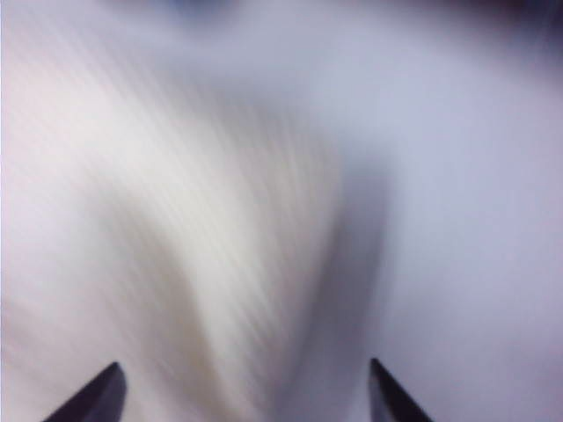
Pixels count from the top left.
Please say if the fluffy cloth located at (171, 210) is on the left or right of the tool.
Left.
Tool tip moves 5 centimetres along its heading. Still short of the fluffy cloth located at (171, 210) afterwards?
Yes.
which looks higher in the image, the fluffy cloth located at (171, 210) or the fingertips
The fluffy cloth located at (171, 210).
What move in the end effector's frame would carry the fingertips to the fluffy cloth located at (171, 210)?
Left by 5.4 centimetres, then down by 2.8 centimetres, then forward by 11.5 centimetres.
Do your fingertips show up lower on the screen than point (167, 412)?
No.
